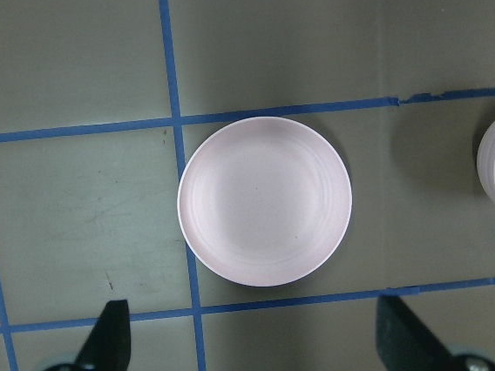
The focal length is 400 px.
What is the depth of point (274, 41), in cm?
45.6
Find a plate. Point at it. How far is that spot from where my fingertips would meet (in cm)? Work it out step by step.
Where the fingertips would meet: pixel (249, 308), depth ≈ 16.0 cm
Plate: pixel (265, 192), depth ≈ 48.2 cm
Ahead = object depth - fingertip depth = 48.2 - 16.0 = 32.2 cm
Right of the fingertips ≈ 4.3 cm
Down from the fingertips ≈ -2.2 cm
Total distance = sqrt(ahead^2 + right^2 + down^2) = sqrt(32.2^2 + 4.3^2 + (-2.2)^2) = 32.6 cm
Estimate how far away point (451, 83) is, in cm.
46.8
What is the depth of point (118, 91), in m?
0.46
